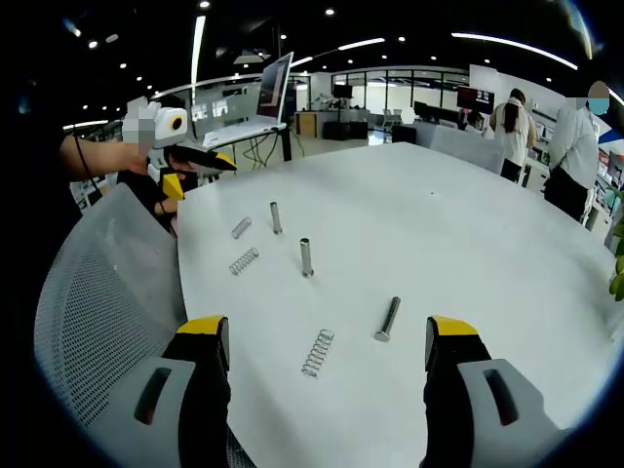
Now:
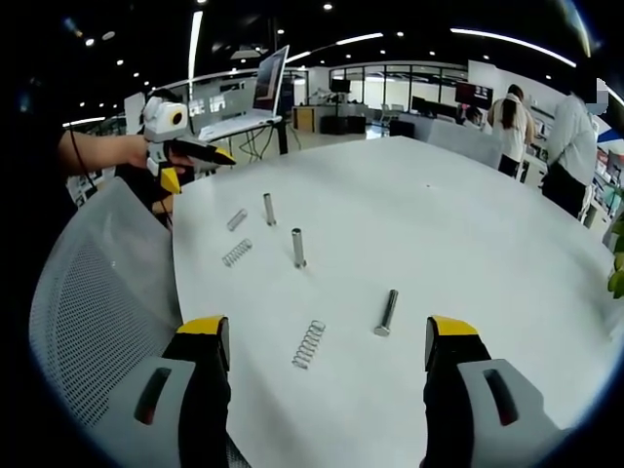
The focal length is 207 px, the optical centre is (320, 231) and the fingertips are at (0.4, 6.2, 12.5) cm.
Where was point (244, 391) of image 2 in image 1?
[246, 396]
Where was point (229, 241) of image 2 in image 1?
[235, 249]
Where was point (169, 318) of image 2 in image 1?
[174, 323]
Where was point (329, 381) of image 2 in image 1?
[330, 386]
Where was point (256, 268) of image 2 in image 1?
[263, 277]
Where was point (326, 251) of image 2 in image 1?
[331, 258]
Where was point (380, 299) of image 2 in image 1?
[382, 306]
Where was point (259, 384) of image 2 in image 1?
[261, 389]
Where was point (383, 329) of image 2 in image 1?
[384, 334]
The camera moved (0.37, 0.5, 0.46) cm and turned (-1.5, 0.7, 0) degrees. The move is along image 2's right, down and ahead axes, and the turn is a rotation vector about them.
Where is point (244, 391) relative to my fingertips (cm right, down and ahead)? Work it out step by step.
Match in image 1: (246, 396)
Lens distortion: too large to triangulate
Estimated depth: about 14.1 cm
Right of the camera: about -7.2 cm
Down from the camera: about 15.2 cm
From the fingertips = (right, down, depth) - fingertips = (-7.2, 15.2, 14.1) - (0.4, 6.2, 12.5) = (-7.6, 9.0, 1.6) cm
Between the fingers? no
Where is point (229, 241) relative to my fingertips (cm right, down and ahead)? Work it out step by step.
Match in image 1: (235, 249)
Lens distortion: small
Corrected for the turn = (235, 249) rotated by (1.5, -0.7, 0) degrees = (232, 244)
Shift in x = 232 - 229 = 3 px, too small to triangulate
Estimated depth: about 32.6 cm
Right of the camera: about -15.5 cm
Down from the camera: about 1.7 cm
From the fingertips = (right, down, depth) - fingertips = (-15.5, 1.7, 32.6) - (0.4, 6.2, 12.5) = (-15.9, -4.5, 20.1) cm
Between the fingers? no
